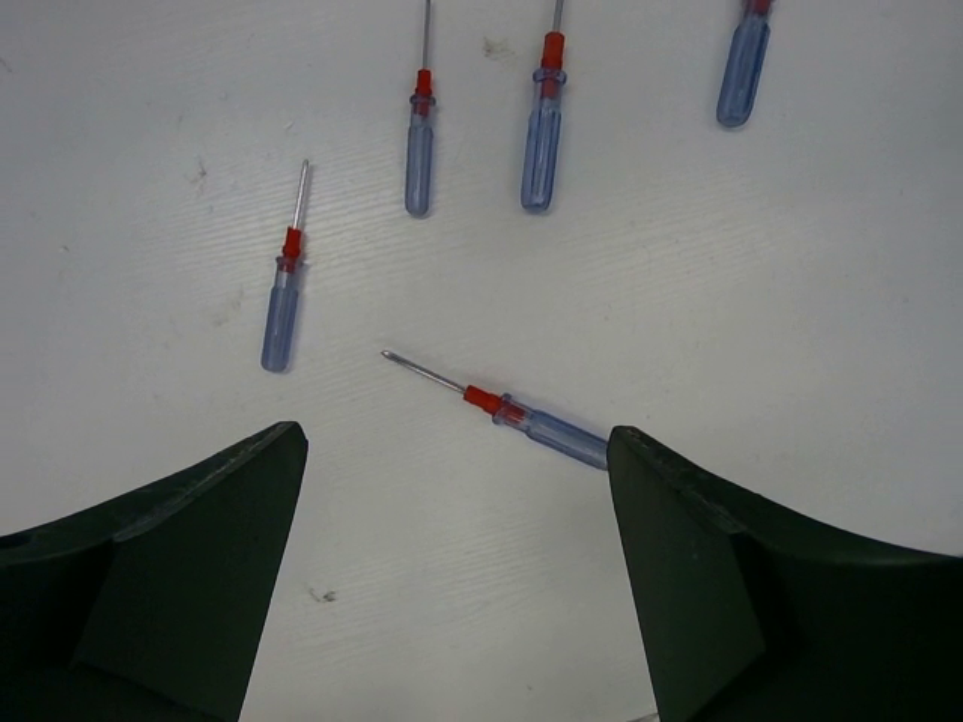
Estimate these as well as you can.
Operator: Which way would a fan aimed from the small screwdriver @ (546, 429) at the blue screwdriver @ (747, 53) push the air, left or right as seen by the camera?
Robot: right
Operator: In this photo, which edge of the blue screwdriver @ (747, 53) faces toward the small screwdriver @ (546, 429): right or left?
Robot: left
